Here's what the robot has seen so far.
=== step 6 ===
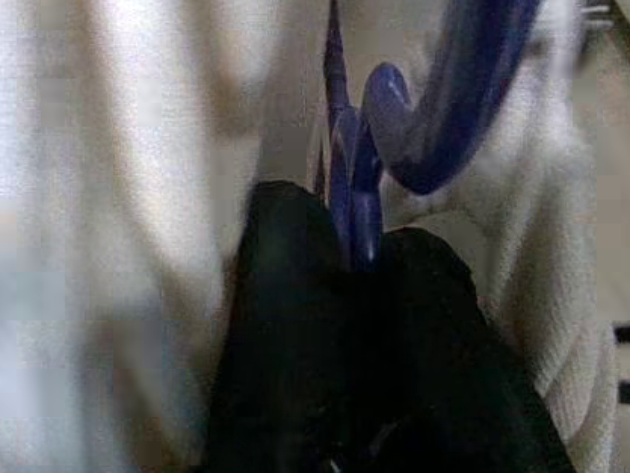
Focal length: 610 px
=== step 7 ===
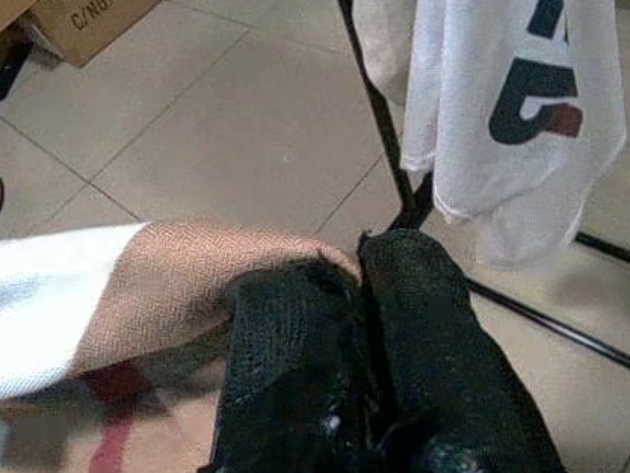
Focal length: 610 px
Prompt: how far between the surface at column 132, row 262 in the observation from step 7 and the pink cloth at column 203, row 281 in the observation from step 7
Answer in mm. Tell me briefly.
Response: Close to 12 mm.

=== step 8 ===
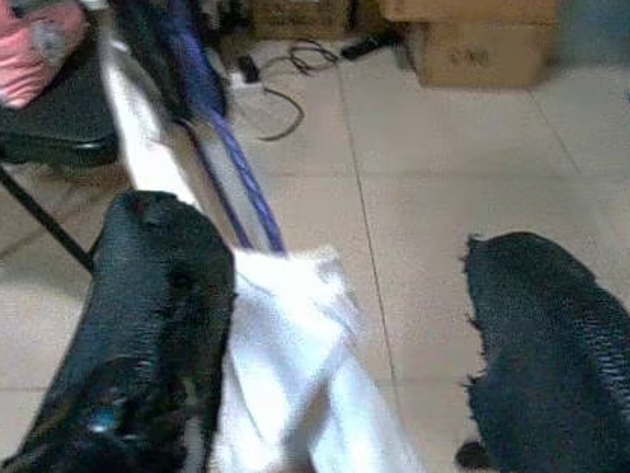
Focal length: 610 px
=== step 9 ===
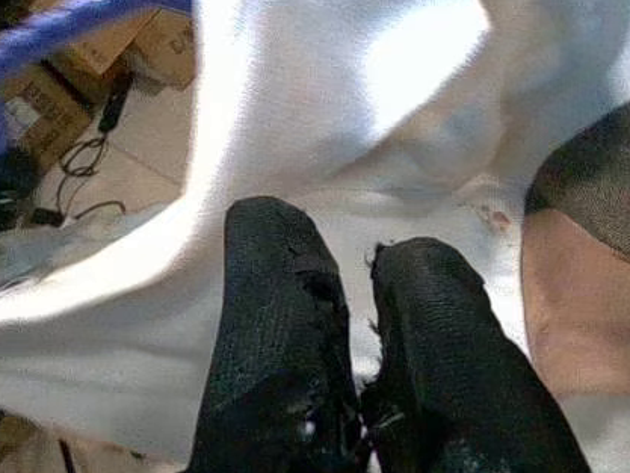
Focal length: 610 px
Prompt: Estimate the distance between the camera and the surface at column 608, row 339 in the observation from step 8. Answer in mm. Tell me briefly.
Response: 68 mm.

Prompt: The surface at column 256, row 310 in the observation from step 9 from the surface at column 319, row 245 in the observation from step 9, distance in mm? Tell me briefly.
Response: Around 23 mm.

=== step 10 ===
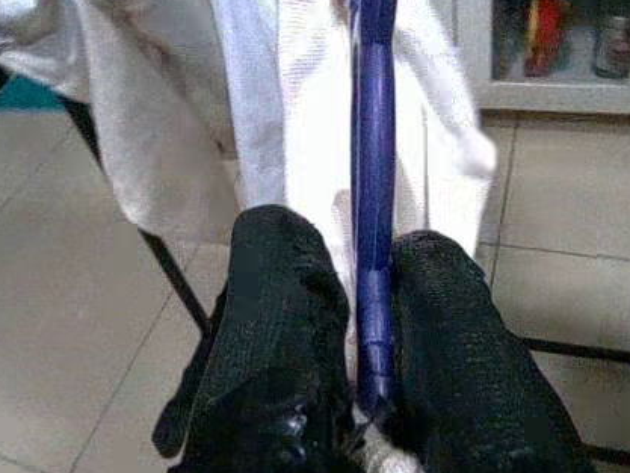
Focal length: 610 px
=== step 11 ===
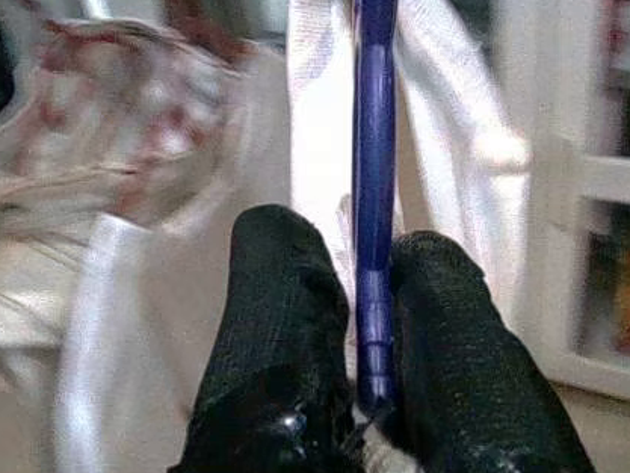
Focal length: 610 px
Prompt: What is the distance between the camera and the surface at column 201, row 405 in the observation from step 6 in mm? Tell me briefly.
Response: About 62 mm.

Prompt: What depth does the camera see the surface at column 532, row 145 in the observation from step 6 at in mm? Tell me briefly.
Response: Roughly 70 mm.

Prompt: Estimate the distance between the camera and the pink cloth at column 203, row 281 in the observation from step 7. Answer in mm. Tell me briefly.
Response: I'd say 91 mm.

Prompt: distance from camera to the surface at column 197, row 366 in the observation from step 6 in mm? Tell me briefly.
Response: It's about 63 mm away.

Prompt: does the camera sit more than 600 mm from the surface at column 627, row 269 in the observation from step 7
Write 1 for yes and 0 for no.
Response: 1

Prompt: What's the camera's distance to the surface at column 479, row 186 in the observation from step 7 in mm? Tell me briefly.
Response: Estimated at 404 mm.

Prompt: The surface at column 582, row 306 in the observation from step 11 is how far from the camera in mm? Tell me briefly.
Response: Looks like 1008 mm.

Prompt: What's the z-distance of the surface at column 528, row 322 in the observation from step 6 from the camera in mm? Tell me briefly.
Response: It's roughly 72 mm from the lens.

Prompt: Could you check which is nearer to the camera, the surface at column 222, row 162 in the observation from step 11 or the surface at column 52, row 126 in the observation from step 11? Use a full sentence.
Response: Pretty sure it's the surface at column 222, row 162 in the observation from step 11.

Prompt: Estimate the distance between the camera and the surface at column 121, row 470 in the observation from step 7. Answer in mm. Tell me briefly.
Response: Maybe 131 mm.

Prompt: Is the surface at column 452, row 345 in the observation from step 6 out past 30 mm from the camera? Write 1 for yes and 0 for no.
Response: 1

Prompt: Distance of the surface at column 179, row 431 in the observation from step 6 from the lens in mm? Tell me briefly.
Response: I'd say 63 mm.

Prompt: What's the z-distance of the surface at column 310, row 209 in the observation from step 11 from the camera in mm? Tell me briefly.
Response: I'd say 110 mm.

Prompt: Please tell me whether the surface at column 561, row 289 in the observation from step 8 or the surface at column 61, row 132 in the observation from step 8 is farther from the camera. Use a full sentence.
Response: The surface at column 61, row 132 in the observation from step 8, it's more distant.

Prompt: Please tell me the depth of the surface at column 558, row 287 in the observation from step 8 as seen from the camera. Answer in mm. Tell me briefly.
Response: It's about 78 mm away.

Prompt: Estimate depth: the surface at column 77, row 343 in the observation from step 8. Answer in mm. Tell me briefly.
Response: Looks like 69 mm.

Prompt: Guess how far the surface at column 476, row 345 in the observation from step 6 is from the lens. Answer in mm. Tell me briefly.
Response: It's about 64 mm away.

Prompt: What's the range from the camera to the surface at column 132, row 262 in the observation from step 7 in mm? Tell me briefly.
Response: Roughly 94 mm.

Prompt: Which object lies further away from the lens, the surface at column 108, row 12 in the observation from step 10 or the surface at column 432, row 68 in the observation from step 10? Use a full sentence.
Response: The surface at column 108, row 12 in the observation from step 10 lies farther out.

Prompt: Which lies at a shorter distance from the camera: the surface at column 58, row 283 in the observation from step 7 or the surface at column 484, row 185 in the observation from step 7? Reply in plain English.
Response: The surface at column 58, row 283 in the observation from step 7, it seems.

